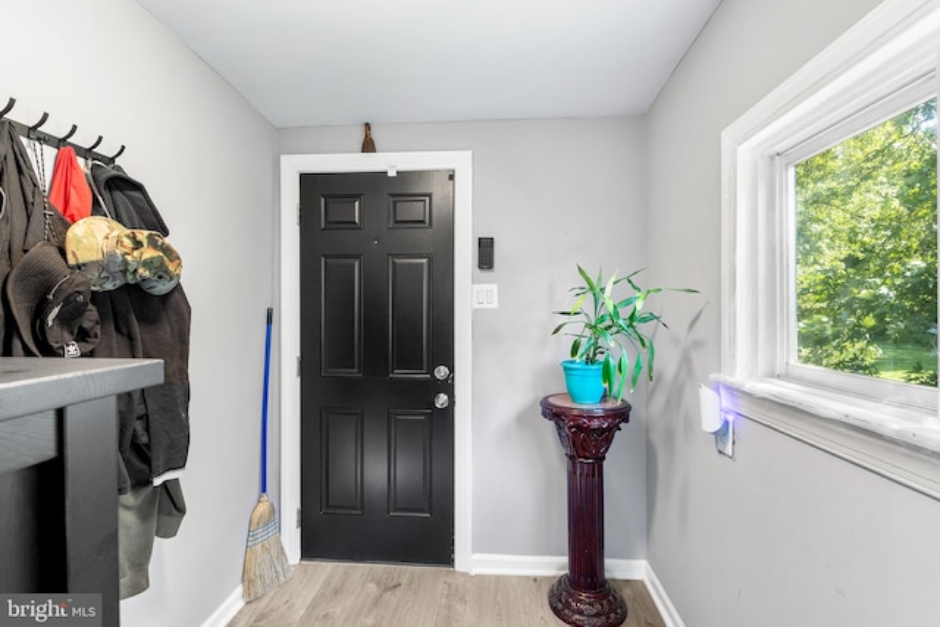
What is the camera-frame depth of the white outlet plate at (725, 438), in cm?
144.1
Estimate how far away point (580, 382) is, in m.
1.907
